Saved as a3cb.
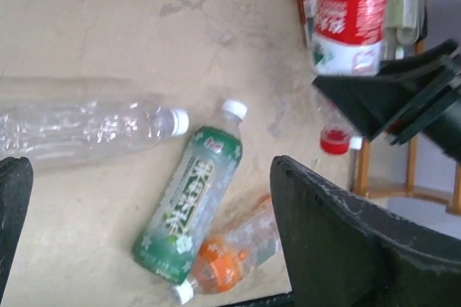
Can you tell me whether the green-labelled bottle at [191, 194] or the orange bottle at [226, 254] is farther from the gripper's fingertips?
The orange bottle
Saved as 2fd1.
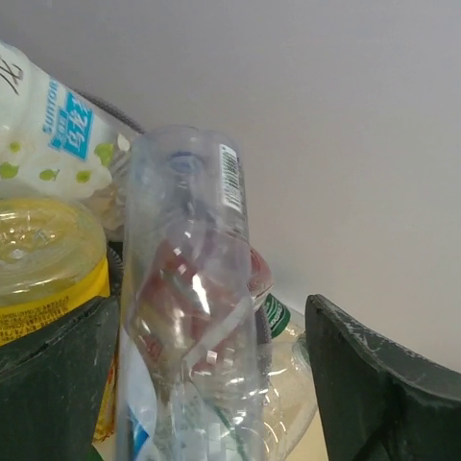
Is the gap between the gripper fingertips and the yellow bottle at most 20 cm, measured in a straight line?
Yep
